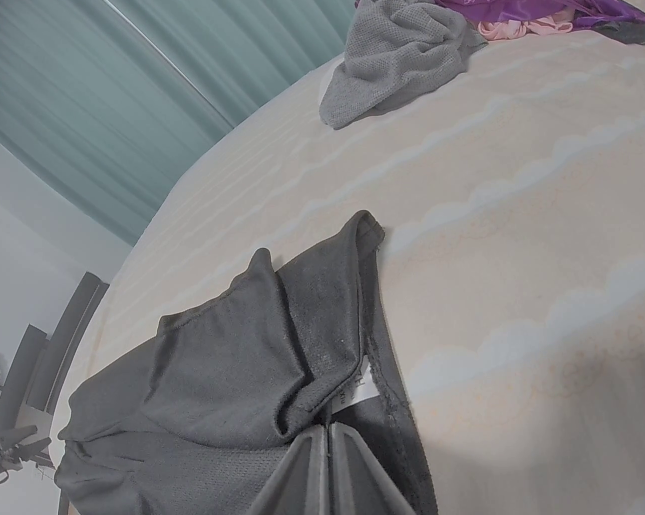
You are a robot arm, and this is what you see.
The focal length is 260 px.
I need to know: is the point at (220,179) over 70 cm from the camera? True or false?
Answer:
False.
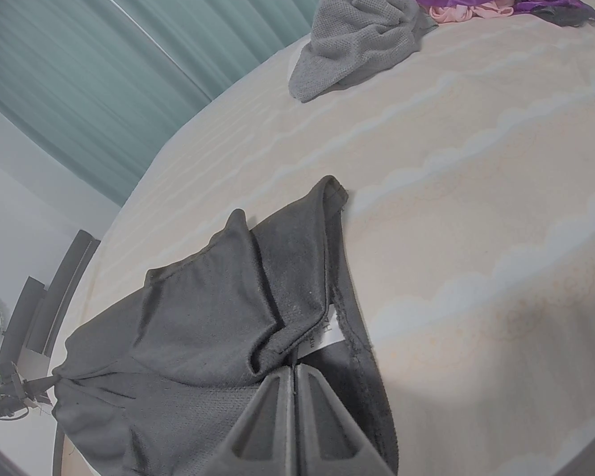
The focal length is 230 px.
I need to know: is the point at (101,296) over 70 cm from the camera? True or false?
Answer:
False.
